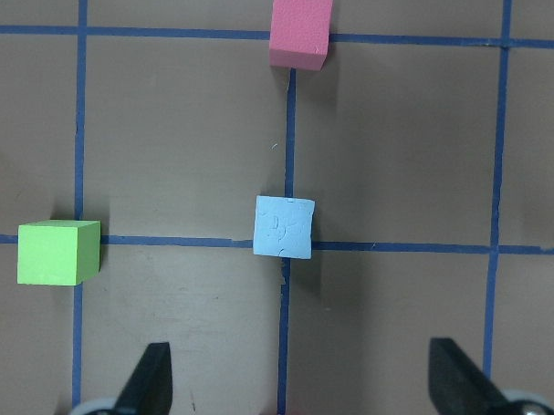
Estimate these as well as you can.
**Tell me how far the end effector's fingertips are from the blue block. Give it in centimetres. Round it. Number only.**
27

